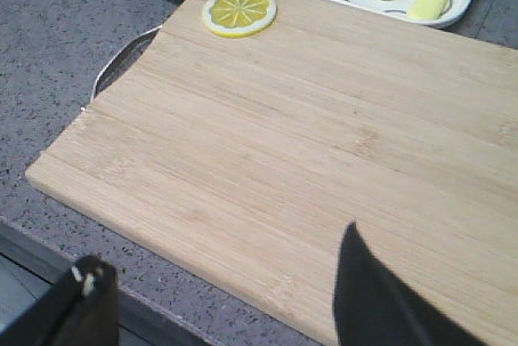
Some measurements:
Input: Before approaching the lemon slice, how far must I move horizontally and vertically to be lined up?
Output: Right 16 millimetres, then up 10 millimetres
Input: How far is the wooden cutting board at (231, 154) from the end of the gripper fingers?
Output: 243 millimetres
Input: Quick check: fingertips to the lemon slice, along the approach axis, how far?
Output: 347 millimetres
